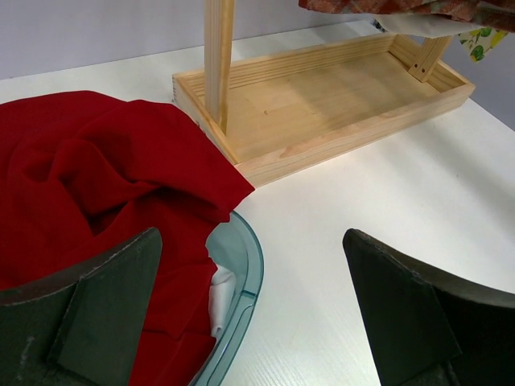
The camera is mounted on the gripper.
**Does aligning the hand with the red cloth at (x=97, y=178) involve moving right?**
no

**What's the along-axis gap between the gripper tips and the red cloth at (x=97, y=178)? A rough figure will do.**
around 9 centimeters

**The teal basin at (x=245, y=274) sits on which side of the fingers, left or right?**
left

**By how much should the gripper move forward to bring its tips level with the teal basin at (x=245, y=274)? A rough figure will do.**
around 6 centimeters

